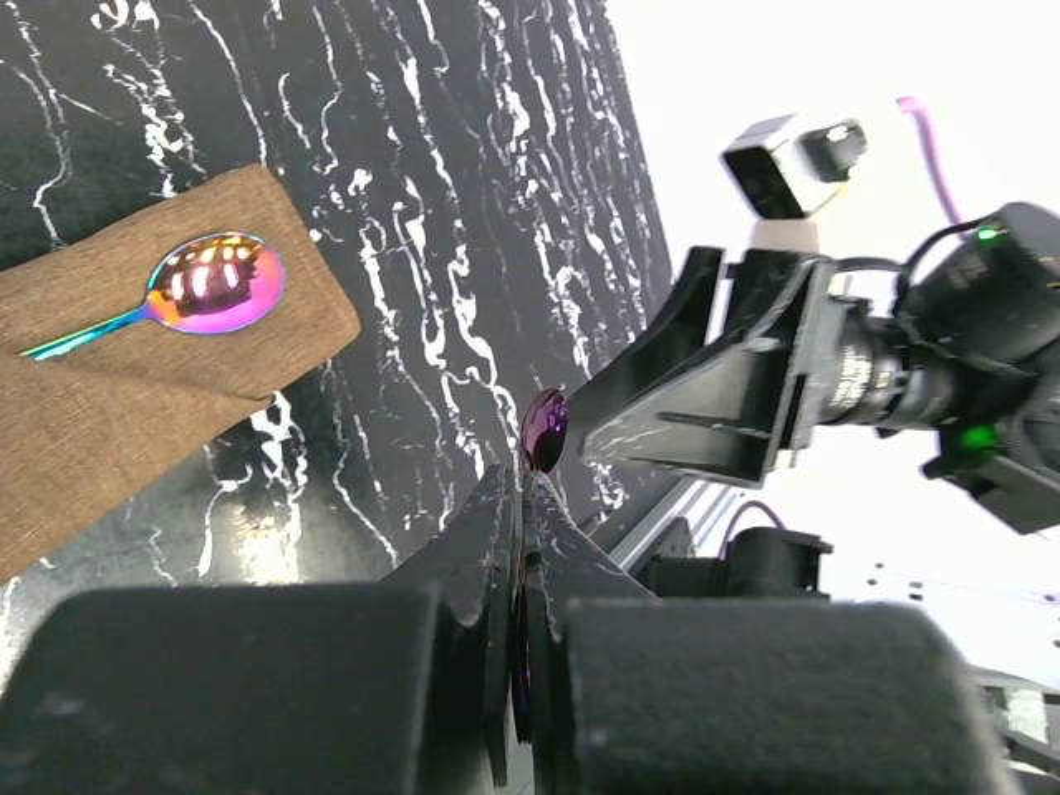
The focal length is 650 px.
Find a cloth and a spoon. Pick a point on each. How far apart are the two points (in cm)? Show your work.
Cloth: pixel (101, 418), depth ≈ 22.4 cm
Spoon: pixel (219, 282), depth ≈ 26.3 cm
Difference across the image ≈ 5.9 cm
Depth difference = 26.3 - 22.4 = 3.9 cm
Total distance = sqrt(difference across the image^2 + depth difference^2) = sqrt(5.9^2 + 3.9^2) = 7.1 cm
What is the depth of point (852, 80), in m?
0.654
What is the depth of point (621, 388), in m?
0.315
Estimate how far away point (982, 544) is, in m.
0.715
